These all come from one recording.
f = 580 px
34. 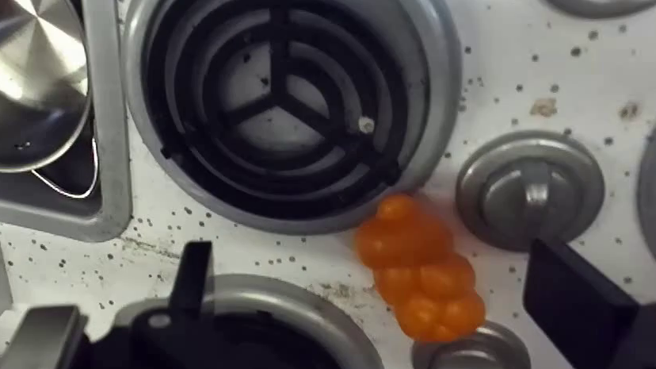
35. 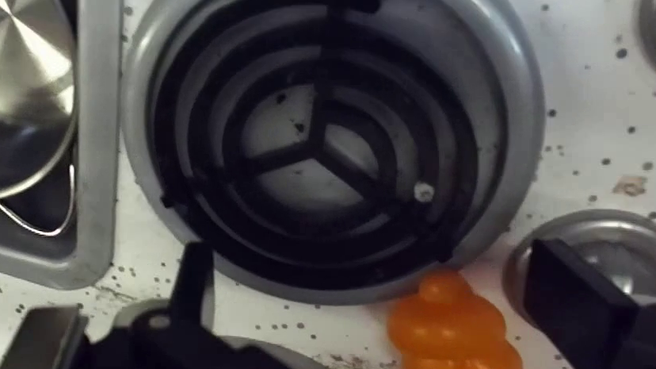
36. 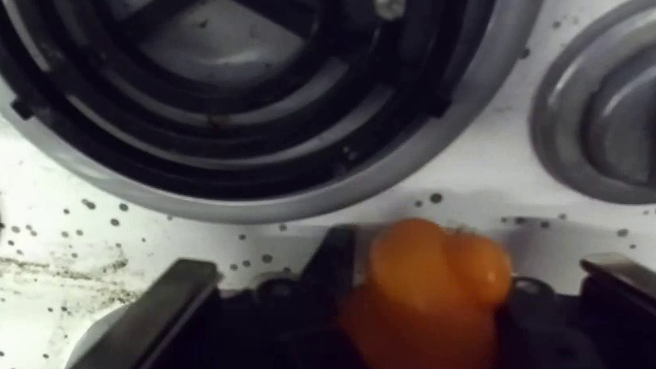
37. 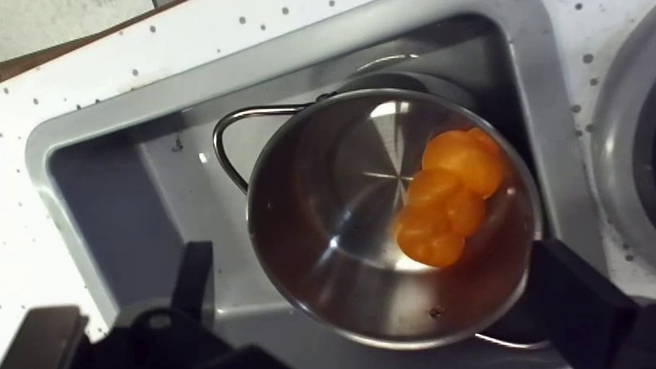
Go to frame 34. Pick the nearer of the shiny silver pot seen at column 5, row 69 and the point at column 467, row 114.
The point at column 467, row 114
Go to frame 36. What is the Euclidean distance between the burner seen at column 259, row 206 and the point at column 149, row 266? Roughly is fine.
~0.05 m
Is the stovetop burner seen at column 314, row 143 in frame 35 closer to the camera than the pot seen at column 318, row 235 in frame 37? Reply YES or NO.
YES
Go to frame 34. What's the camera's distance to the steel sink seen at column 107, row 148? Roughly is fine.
~0.27 m
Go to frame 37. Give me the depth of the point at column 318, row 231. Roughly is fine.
~0.31 m
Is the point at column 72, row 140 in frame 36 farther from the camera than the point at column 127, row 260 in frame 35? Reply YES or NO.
NO
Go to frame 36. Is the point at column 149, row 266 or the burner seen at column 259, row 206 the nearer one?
The burner seen at column 259, row 206
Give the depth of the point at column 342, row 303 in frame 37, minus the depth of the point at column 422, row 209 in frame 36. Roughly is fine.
0.13 m
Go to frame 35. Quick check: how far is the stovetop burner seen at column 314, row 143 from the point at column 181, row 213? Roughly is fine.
~0.06 m
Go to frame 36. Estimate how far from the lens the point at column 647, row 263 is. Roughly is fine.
~0.17 m
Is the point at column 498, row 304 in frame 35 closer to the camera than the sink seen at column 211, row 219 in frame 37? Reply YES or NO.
YES
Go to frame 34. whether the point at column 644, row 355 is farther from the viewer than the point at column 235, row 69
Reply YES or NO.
NO
